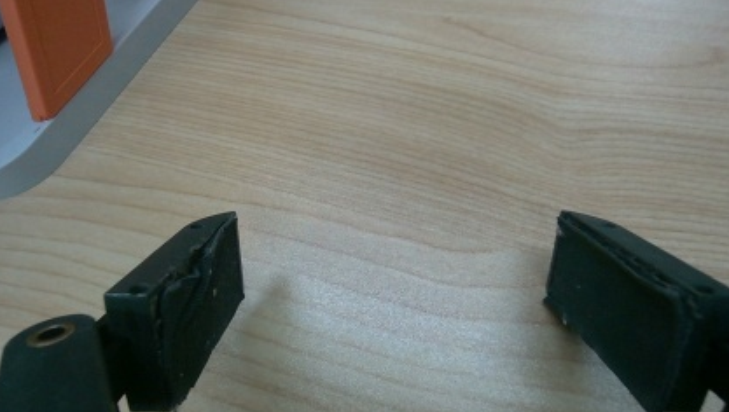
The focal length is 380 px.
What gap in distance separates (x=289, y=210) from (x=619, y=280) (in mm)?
88

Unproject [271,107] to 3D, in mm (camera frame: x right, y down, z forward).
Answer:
(-34, -37, 141)

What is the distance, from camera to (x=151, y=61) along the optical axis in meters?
0.159

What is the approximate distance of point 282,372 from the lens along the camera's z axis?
0.322 ft

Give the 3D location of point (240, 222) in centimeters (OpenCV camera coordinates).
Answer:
(-3.9, 0.5, 12.0)

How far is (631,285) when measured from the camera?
6.4 cm

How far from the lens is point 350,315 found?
0.341 feet

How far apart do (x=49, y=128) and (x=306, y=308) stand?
0.112 metres

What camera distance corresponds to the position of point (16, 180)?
0.129 m

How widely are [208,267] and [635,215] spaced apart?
0.117 meters

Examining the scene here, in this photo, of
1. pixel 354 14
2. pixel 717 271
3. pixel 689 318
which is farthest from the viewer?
pixel 354 14

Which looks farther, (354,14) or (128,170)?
(354,14)

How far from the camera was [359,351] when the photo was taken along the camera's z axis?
9.9 cm

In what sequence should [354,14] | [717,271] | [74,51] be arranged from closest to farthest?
[717,271]
[74,51]
[354,14]

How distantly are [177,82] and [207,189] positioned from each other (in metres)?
0.055

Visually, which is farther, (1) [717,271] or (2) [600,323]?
(1) [717,271]

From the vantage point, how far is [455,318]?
101 millimetres

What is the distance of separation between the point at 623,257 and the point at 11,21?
17.4 cm

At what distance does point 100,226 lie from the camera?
0.124m

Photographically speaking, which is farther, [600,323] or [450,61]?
[450,61]

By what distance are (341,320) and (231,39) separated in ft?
0.419

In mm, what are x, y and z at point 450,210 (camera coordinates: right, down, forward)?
(26, 1, 116)

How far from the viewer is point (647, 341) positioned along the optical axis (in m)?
0.062
